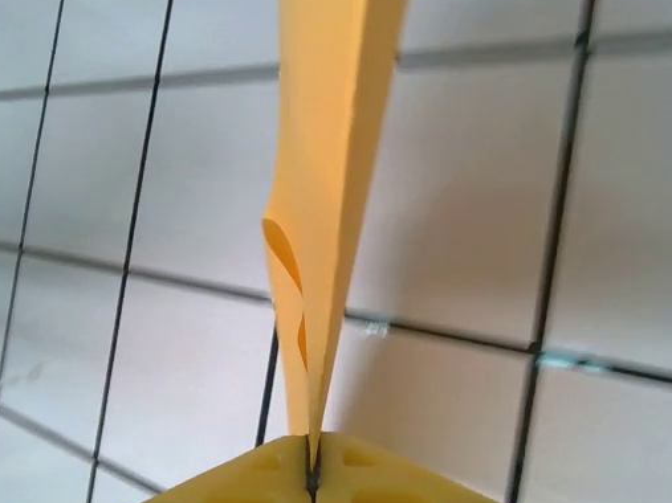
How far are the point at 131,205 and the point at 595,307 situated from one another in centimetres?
21.7

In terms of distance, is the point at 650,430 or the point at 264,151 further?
the point at 264,151

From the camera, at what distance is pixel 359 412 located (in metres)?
0.195

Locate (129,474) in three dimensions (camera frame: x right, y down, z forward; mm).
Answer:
(-102, 111, 248)

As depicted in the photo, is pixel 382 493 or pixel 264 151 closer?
pixel 382 493

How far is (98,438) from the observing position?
26.1 centimetres

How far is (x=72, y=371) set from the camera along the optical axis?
0.908ft

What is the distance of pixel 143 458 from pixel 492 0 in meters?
0.246

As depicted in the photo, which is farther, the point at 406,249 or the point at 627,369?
the point at 406,249

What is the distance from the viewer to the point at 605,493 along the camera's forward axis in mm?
156

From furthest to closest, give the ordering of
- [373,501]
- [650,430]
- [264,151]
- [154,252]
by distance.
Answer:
[154,252] → [264,151] → [650,430] → [373,501]

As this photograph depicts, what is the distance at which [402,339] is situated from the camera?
0.191m

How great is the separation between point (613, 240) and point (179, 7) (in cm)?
23.0

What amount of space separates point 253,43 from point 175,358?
0.151 meters

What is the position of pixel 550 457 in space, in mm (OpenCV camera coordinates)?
(67, 64, 164)

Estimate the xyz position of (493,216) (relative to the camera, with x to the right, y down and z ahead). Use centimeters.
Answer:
(5.3, -1.2, 18.1)

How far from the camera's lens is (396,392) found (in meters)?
0.190

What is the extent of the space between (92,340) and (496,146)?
0.222m

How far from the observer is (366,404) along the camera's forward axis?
0.194 m

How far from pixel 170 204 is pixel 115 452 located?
0.422ft

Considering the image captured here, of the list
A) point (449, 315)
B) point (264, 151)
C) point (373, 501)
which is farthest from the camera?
point (264, 151)

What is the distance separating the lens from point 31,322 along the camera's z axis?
299 millimetres

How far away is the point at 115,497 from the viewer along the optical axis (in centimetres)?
25.0
